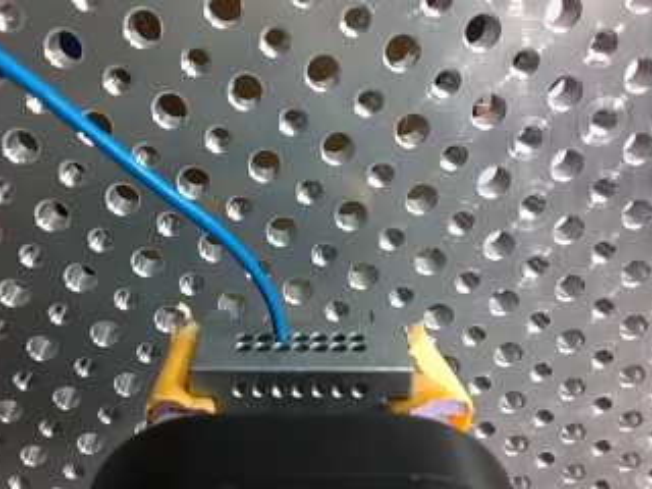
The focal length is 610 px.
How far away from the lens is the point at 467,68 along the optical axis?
160 mm

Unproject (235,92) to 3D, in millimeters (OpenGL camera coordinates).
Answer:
(-24, 40, -161)

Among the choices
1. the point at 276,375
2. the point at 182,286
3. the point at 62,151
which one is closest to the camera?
the point at 276,375

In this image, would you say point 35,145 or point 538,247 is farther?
point 538,247

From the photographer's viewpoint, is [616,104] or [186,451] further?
[616,104]

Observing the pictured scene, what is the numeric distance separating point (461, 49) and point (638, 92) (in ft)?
0.163

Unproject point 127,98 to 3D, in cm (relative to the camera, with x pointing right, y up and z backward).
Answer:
(-5.0, 3.7, -15.4)

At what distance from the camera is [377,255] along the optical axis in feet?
0.594

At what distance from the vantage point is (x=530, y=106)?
0.166 m

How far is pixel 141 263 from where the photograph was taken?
177mm

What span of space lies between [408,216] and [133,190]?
0.258 ft

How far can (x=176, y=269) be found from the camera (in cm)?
17.6

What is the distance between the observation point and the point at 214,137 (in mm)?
165

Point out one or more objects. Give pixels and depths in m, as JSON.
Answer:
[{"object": "desk", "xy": [514, 153], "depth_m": 0.172}, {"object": "connector", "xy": [302, 363], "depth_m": 0.112}]

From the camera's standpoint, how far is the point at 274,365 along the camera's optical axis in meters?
0.111

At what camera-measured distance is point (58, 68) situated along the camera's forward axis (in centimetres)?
14.9

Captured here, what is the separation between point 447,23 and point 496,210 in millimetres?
54

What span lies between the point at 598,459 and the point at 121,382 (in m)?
0.170
